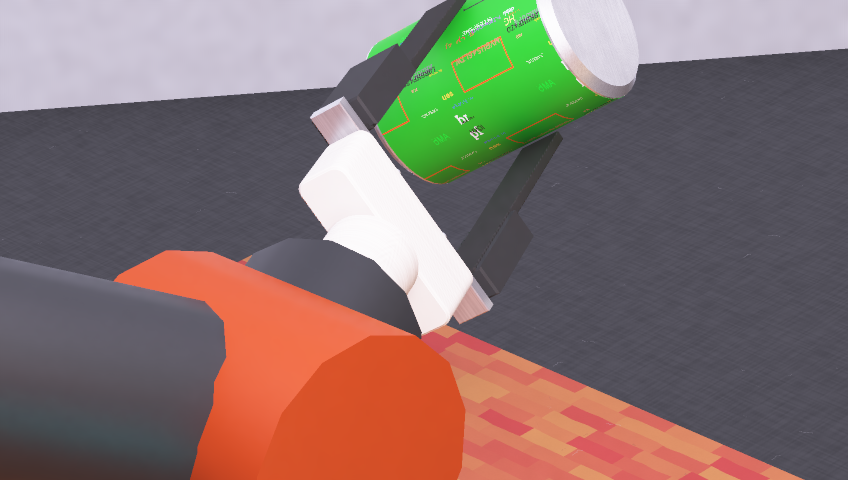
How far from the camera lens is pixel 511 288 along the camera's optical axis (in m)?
3.031

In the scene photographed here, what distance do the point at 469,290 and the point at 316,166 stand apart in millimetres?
88

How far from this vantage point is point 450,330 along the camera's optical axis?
147.1 cm

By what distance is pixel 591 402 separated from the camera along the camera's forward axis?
4.565ft

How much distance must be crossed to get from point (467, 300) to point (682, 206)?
6.521ft

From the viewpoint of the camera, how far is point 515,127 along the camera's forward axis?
1.271 metres

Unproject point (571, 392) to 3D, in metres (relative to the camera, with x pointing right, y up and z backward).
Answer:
(0.073, -0.076, -1.402)

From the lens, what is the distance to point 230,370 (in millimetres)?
1006

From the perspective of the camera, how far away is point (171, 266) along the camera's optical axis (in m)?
1.067

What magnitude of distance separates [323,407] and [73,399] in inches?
3.47

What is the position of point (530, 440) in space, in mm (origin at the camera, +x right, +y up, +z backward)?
(52, -97, -1365)

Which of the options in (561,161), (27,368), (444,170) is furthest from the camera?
(561,161)

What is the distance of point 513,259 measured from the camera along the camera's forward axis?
3.988ft

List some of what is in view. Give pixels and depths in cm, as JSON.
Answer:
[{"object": "can", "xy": [506, 81], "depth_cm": 125.4}]

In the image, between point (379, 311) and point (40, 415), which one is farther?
point (379, 311)

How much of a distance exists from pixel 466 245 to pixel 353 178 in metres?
0.099

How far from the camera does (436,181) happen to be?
1309 millimetres

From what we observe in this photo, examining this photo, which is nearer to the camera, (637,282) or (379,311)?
(379,311)
